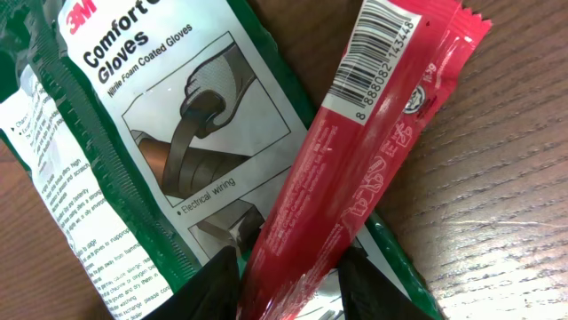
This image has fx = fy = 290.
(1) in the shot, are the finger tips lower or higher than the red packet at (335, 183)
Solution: Lower
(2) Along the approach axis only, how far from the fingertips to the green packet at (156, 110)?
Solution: ~2.5 cm
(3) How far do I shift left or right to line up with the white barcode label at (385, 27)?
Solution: 2.5 cm to the right
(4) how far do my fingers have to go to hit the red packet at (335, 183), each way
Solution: 1.4 cm to the right / 3.4 cm up / 0.6 cm back
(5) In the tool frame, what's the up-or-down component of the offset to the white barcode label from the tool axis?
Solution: 7.1 cm up
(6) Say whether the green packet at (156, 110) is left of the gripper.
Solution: Yep
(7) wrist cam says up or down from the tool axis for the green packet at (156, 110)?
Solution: Up
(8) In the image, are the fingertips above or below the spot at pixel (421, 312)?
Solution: Above
